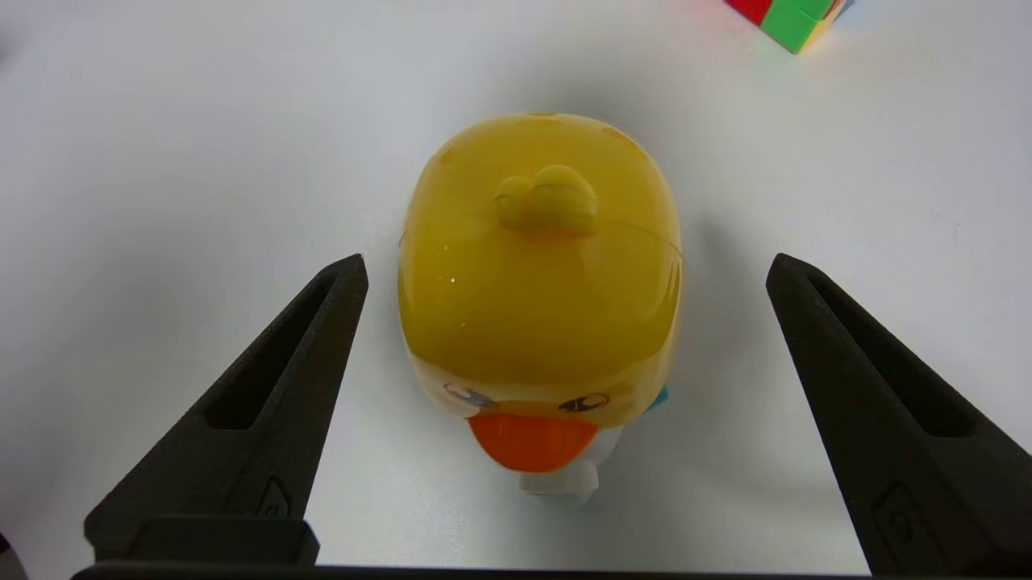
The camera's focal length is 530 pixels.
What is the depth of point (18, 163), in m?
0.218
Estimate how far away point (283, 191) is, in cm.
20.6
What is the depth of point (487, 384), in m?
0.077
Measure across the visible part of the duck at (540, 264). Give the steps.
Real size ≈ 5.8 cm
Endpoints: (511, 471), (562, 114)
Apparent size = √((562 − 511)² + (471 − 114)²) = 361 px
